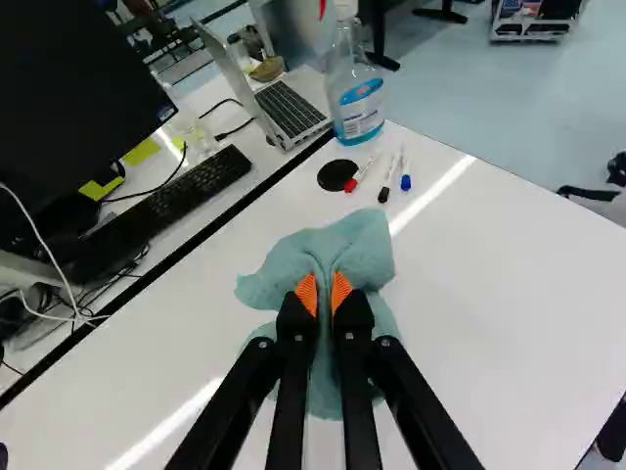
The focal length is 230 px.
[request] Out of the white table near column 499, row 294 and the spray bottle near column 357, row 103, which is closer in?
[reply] the white table
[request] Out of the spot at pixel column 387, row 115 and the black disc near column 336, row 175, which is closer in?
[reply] the black disc near column 336, row 175
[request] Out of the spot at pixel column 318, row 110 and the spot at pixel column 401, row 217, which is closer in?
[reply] the spot at pixel column 401, row 217
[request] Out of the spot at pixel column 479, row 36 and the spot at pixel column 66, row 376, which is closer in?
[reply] the spot at pixel column 66, row 376
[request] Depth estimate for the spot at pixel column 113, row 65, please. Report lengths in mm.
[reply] 369 mm
